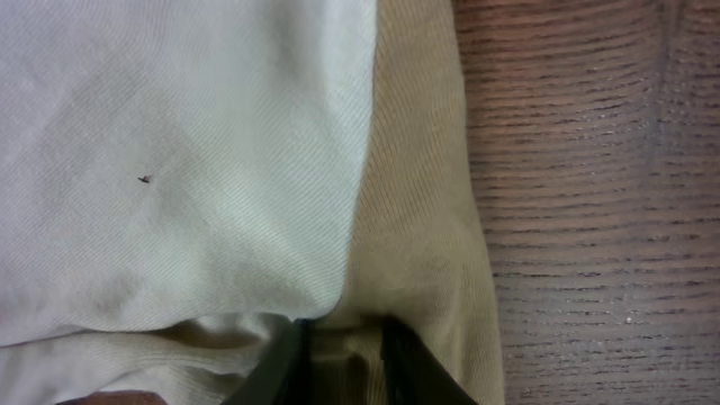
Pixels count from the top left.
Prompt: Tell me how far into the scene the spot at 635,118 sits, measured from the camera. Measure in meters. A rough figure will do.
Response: 0.08

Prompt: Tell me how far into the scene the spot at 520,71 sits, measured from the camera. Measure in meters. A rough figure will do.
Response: 0.08

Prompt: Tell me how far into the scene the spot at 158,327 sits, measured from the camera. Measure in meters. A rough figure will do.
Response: 0.10

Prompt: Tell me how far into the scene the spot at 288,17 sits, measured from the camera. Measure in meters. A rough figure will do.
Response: 0.08

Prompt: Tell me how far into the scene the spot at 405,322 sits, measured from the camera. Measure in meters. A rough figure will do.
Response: 0.09

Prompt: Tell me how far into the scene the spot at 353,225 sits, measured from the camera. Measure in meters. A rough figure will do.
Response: 0.08

